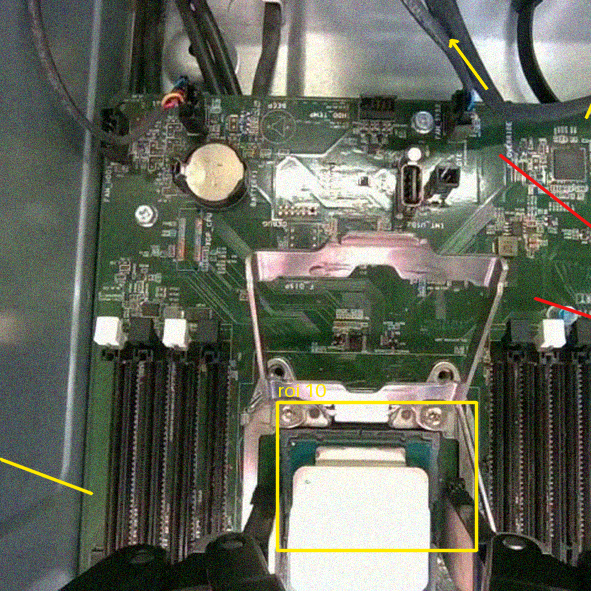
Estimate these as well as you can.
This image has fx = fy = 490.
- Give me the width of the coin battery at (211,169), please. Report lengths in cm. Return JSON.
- {"result_cm": 2.3}
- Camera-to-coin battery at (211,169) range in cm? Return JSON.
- {"result_cm": 16.2}
